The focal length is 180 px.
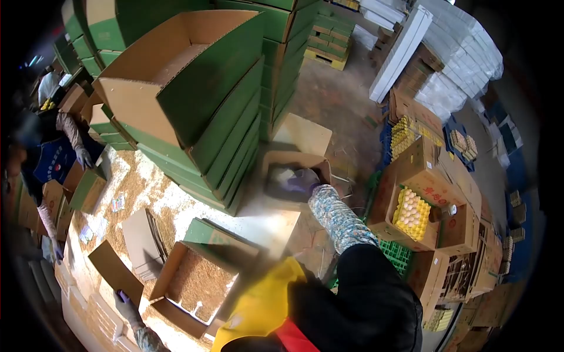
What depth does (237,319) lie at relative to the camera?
0.236 meters

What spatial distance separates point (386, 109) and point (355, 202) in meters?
1.366

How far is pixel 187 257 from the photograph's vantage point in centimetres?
49.4

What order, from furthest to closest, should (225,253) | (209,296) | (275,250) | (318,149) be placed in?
(318,149), (275,250), (225,253), (209,296)

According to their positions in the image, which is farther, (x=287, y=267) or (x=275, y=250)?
(x=275, y=250)

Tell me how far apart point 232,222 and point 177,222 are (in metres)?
0.249

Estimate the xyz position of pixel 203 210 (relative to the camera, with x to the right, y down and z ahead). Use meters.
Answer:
(-0.302, 0.165, 0.696)

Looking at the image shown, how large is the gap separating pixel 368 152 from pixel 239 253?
1.675 metres

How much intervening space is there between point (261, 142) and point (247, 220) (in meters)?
0.367

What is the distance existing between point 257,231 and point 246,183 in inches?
7.93

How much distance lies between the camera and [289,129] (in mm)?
829

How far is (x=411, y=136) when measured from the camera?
1289 millimetres

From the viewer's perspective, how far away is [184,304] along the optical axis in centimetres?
42.5

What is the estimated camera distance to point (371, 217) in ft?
3.913

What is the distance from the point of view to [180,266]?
0.482 m

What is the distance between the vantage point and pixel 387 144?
1.594 meters

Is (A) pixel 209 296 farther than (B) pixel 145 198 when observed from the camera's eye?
No

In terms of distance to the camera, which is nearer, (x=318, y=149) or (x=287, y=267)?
(x=287, y=267)

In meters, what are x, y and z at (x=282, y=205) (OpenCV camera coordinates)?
(0.025, 0.136, 0.696)

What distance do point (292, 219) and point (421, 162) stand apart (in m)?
0.888

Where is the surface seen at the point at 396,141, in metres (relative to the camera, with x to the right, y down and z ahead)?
(1.176, -0.289, 1.473)

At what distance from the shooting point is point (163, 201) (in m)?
0.689

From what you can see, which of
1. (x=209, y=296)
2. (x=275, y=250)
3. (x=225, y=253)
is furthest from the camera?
(x=275, y=250)
